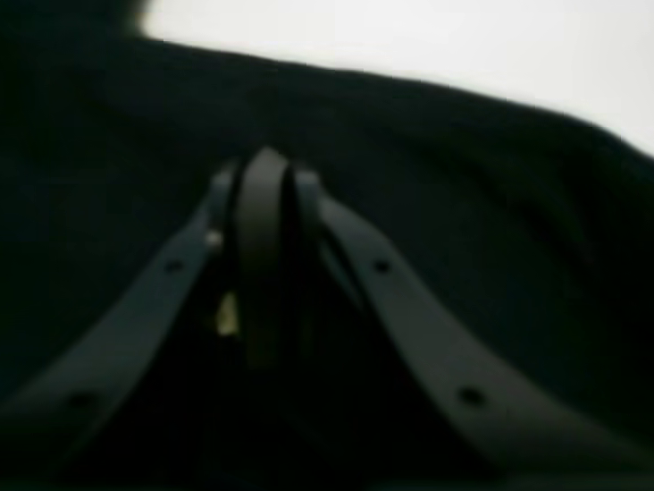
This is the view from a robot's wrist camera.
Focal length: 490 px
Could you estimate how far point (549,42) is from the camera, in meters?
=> 0.150 meters.
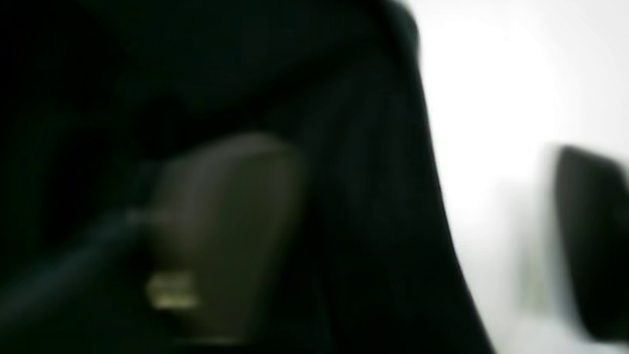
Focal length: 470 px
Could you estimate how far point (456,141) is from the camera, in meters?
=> 0.174 meters.
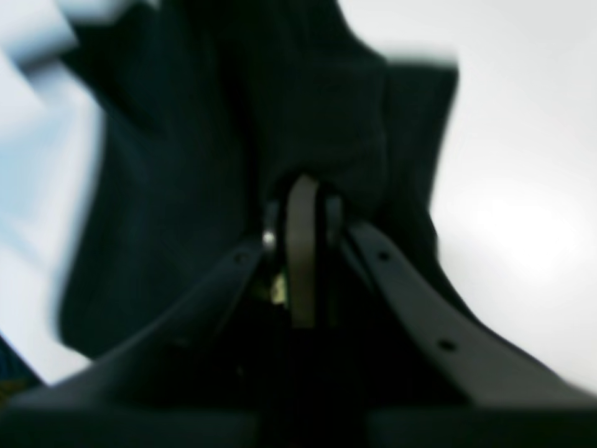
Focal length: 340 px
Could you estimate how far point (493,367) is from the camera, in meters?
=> 0.050 meters.
